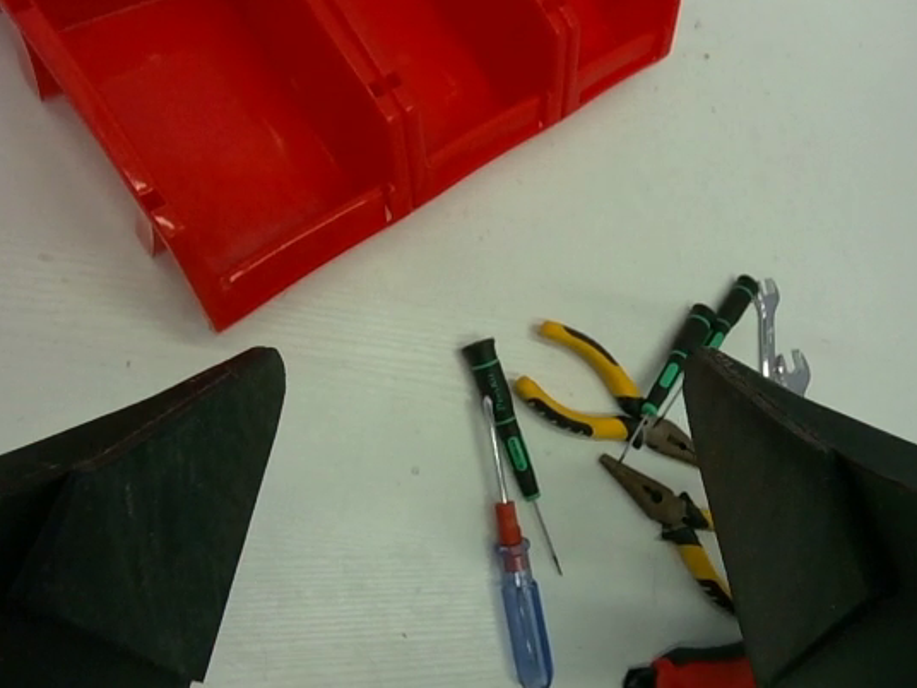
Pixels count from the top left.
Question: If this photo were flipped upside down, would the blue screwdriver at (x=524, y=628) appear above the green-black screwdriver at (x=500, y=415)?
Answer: yes

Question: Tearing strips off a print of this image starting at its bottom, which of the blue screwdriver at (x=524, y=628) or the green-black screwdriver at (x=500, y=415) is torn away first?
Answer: the blue screwdriver

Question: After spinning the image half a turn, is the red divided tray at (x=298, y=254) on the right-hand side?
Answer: yes

